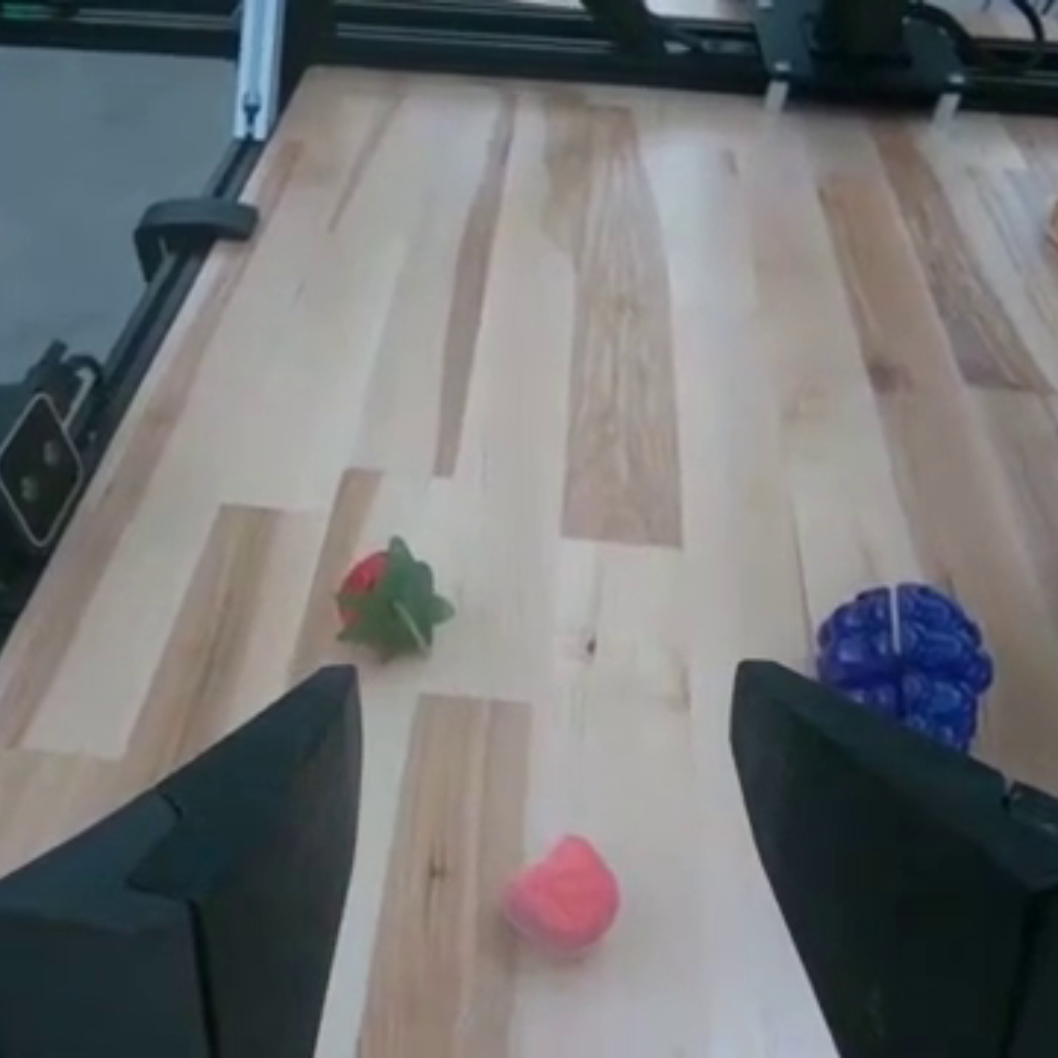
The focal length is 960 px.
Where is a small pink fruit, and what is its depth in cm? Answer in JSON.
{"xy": [562, 891], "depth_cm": 24.7}
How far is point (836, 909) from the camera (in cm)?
8.3
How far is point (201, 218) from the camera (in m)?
0.492
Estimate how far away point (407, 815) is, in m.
0.287
